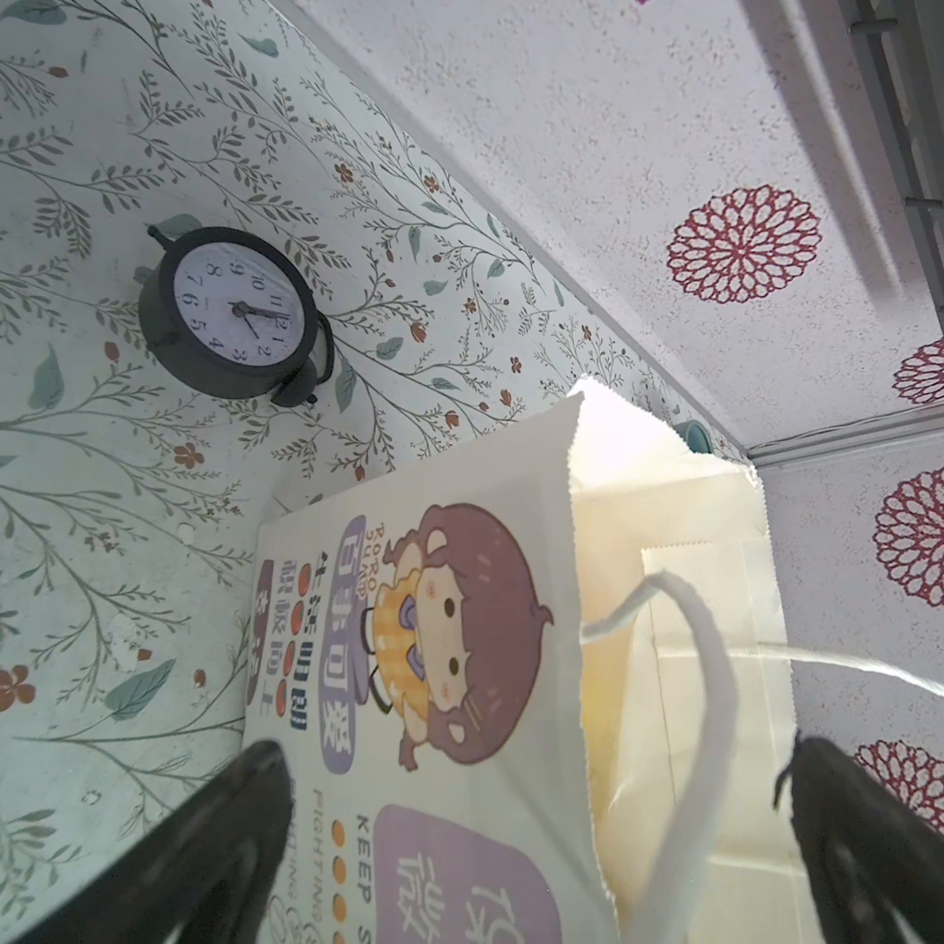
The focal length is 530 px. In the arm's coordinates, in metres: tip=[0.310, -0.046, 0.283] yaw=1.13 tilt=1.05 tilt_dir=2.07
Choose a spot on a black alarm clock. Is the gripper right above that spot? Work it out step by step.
Black alarm clock: at (228, 315)
Spot straight below the gripper: (158, 692)
Gap right in the picture ≈ -0.008 m, ignoring height (the point only appears right of the landing spot because of the viewpoint)
Gap up in the picture ≈ 0.195 m
Picture right, in the arm's axes = (cos(yaw), sin(yaw)) = (cos(1.13), sin(1.13)) = (0.427, 0.904)
Picture up, in the arm's axes = (-sin(yaw), cos(yaw)) = (-0.904, 0.427)
Move = gap right × picture right + gap up × picture up = -0.008 × (0.427, 0.904) + 0.195 × (-0.904, 0.427) = (-0.180, 0.076) m
New position = tip + move = (0.310, -0.046) + (-0.180, 0.076) = (0.130, 0.030) m
Distance to move = √((-0.180)² + 0.076²) = 0.195 m
Lined up (within 0.02 m)? 0.195 ≥ 0.02, so no
